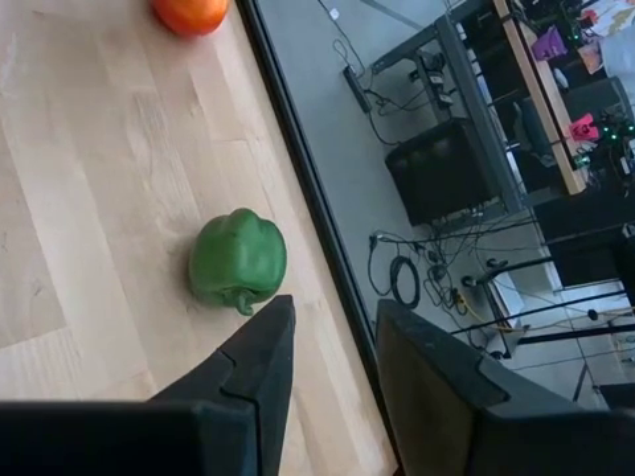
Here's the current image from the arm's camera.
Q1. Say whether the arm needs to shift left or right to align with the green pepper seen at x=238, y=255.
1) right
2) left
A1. 2

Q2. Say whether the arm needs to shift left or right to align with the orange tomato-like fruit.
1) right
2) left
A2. 2

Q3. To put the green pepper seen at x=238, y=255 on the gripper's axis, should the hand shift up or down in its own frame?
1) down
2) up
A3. 1

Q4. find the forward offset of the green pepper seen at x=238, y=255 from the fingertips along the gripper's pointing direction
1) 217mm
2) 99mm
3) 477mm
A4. 1

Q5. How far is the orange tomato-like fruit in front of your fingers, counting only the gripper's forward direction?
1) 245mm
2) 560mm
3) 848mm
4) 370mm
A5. 4

